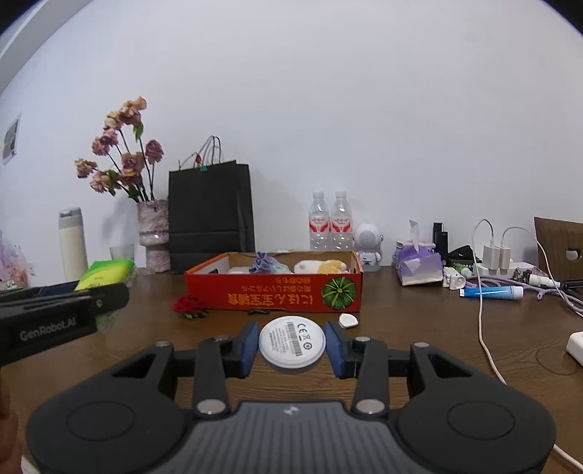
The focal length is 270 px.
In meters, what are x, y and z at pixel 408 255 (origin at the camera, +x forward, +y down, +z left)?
(0.600, -0.019, -0.274)

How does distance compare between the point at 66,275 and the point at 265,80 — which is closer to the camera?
the point at 66,275

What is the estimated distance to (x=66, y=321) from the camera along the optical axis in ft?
0.309

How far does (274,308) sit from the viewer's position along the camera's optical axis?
0.473 meters

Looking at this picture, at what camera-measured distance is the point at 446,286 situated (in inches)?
21.50

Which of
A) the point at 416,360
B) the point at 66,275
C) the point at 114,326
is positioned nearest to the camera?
the point at 416,360

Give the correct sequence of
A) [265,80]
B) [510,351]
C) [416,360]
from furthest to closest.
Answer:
[265,80] → [510,351] → [416,360]

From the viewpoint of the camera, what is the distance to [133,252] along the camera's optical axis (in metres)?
0.755

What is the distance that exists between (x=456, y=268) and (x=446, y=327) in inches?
12.58

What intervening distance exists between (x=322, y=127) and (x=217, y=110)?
35.8 cm

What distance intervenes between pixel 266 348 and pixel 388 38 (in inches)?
39.22

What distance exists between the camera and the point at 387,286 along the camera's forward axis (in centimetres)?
59.5

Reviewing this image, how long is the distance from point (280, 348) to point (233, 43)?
1.039 metres

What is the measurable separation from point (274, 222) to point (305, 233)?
0.329ft

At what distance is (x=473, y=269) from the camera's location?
621mm

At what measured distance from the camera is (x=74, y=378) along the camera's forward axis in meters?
0.241

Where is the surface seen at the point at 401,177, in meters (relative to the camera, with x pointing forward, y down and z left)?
(0.736, -0.255, -0.327)

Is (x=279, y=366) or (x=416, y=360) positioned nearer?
(x=416, y=360)

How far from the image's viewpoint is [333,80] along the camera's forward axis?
2.306 feet

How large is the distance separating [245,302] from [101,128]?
1087 millimetres

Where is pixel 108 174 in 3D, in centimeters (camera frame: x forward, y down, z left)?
(69.5, -28.5, 59.2)

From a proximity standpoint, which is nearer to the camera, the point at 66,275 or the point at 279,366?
the point at 279,366

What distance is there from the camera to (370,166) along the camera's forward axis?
747 mm
